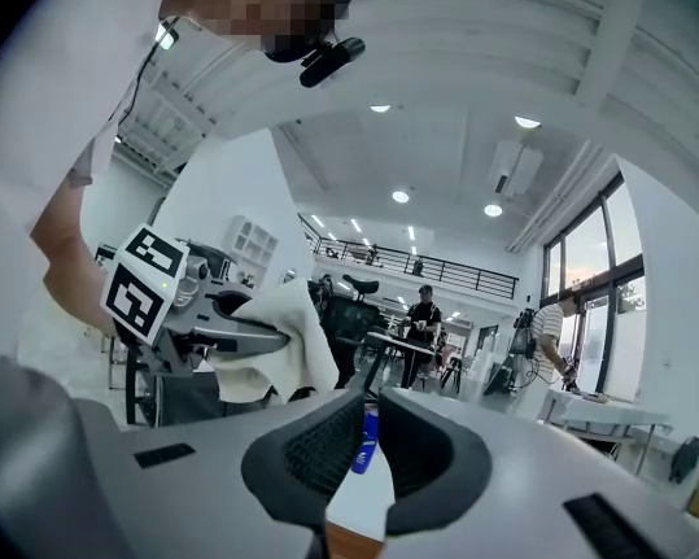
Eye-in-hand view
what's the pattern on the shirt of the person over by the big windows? horizontal stripes
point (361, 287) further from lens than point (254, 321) yes
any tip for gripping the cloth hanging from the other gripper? Pinch a loose fold near a free edge and pull gently so it doesn't snag.
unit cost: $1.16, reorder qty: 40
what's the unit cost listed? The unit cost is $1.16.
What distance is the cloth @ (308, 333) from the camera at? I'd say 0.7 feet.
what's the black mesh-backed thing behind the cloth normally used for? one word Sitting
